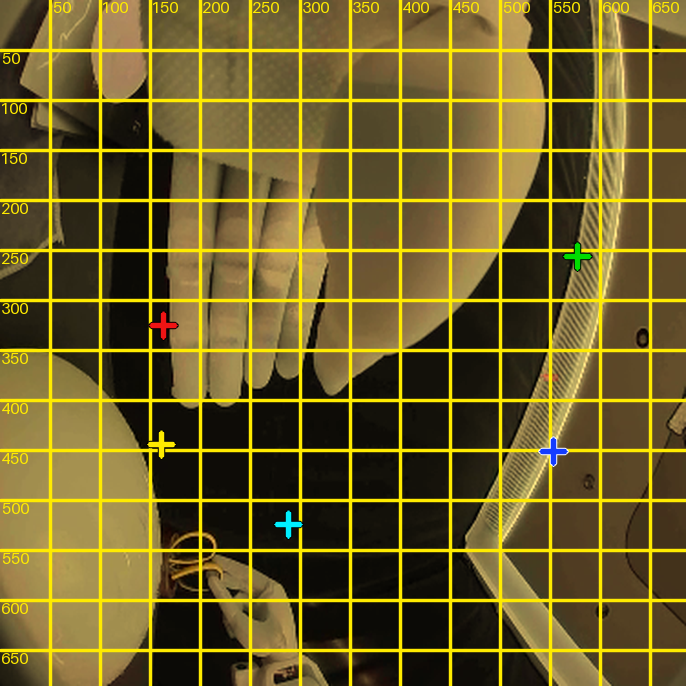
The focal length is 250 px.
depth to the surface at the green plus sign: 31.1 inches
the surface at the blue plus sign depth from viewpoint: 33.1 inches
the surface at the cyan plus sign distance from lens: 31.0 inches
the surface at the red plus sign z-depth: 20.4 inches
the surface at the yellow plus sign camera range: 23.5 inches
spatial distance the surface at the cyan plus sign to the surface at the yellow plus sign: 18.3 inches
